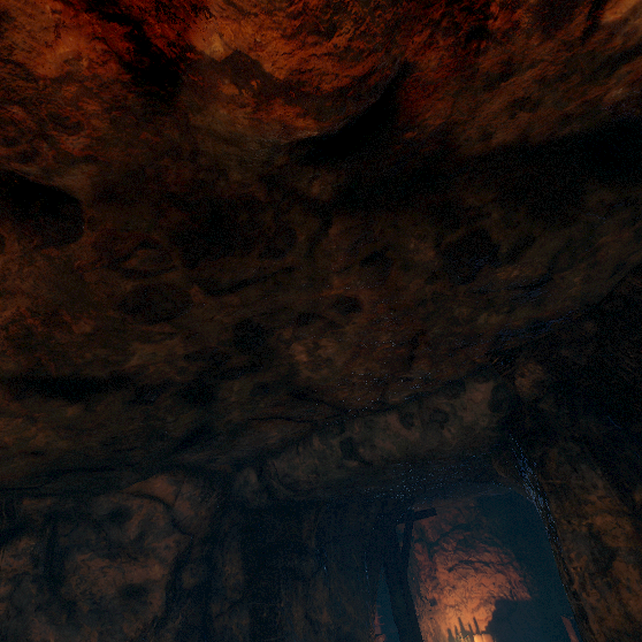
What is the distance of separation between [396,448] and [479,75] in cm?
565

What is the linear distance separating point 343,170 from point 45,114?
1.51m

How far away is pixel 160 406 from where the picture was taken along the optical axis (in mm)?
4386

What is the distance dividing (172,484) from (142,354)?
165 inches

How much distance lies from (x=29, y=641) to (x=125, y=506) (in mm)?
1835

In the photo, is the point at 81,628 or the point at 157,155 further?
the point at 81,628

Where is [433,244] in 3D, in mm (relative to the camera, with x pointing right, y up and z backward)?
(979, 671, -3158)

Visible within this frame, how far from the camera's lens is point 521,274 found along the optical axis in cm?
364

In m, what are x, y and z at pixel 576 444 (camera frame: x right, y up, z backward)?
(3.17, -1.52, -4.58)

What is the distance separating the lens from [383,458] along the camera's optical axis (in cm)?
650

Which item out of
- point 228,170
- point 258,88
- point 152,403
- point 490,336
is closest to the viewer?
point 258,88

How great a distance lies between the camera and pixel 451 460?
713 cm

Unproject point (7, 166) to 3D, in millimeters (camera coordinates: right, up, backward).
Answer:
(-1453, 721, -1699)

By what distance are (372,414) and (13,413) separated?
4.79 meters

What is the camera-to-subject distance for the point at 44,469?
15.3 feet

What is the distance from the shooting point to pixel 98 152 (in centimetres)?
171

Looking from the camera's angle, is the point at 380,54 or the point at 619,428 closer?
the point at 380,54

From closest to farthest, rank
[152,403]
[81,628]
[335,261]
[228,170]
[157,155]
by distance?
[157,155], [228,170], [335,261], [152,403], [81,628]

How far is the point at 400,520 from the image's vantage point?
10.5m

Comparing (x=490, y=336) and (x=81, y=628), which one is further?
(x=81, y=628)

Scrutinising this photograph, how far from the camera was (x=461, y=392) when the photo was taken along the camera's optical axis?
18.7 feet

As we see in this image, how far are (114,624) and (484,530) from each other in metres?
11.5

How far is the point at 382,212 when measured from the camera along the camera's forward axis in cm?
278
